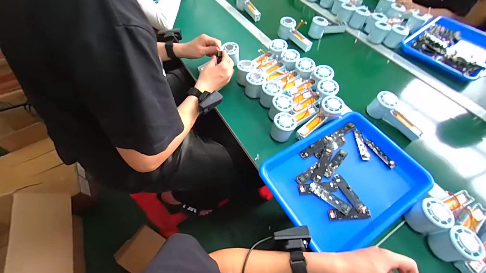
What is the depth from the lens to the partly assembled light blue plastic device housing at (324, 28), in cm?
82.6
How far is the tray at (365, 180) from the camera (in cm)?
50.1
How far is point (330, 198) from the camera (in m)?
0.47
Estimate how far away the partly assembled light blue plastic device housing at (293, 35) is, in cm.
78.9
